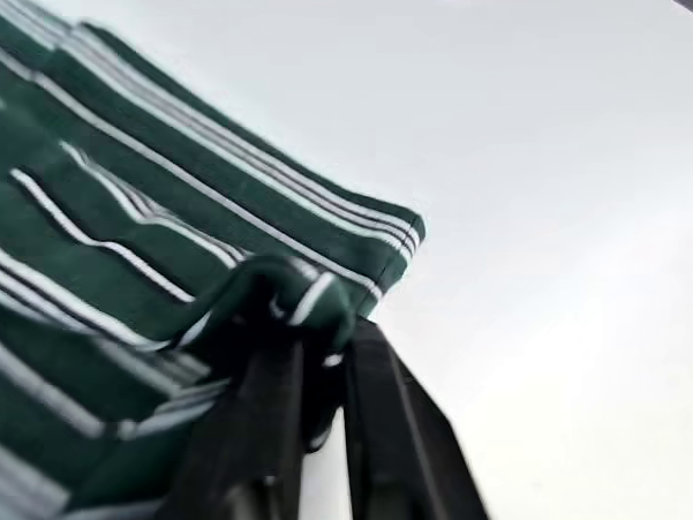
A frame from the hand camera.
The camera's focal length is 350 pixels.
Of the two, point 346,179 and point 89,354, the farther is point 346,179.
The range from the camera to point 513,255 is 15.4 centimeters.
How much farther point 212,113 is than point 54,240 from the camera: 4.1 centimeters.
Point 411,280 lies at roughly 13.7 centimeters from the camera.
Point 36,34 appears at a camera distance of 15.4 centimeters.
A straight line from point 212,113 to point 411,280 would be 11.5 centimeters long.
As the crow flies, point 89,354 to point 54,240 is 4.4 centimeters.
